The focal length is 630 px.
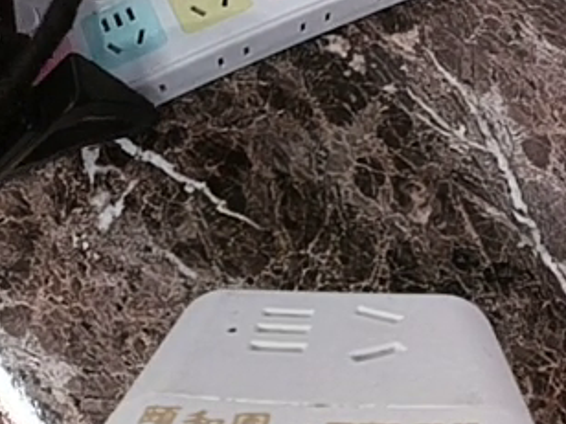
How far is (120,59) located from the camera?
0.882 ft

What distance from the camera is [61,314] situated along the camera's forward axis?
0.270 metres

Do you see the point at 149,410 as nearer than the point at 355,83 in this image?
Yes

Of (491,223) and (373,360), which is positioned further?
(491,223)

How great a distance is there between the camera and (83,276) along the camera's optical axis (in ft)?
0.900

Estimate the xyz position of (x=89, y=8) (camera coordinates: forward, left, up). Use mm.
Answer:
(277, 92, 95)

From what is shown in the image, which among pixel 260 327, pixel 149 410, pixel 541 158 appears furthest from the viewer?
pixel 541 158

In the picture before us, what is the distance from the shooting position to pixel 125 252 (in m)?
0.277

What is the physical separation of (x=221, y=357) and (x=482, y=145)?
0.758ft

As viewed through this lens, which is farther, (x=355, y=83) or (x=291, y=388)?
(x=355, y=83)

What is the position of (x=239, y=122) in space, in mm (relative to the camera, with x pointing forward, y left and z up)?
(292, 20, 42)

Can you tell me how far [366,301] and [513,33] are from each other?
24.7 cm

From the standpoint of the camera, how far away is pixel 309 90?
0.970ft

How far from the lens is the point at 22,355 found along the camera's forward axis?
265 mm

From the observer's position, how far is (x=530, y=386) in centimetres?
25.7

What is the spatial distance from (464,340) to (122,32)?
0.231 m

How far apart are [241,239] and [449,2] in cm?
16.3

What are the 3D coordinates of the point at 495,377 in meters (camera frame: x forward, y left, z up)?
(0.081, -0.029, -0.023)

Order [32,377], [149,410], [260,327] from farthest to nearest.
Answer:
[32,377] → [260,327] → [149,410]

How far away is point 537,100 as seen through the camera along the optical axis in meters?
0.293

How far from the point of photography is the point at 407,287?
0.887ft

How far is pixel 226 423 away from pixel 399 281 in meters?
0.209
